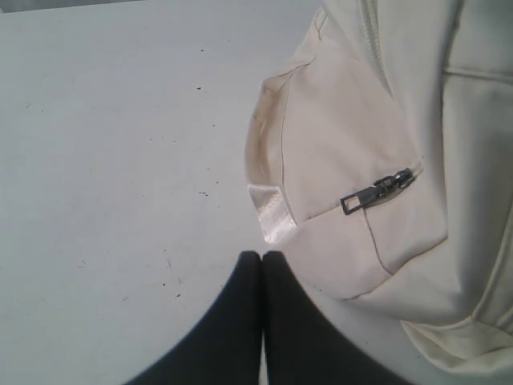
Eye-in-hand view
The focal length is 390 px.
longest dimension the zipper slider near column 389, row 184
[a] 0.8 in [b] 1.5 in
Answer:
[b]
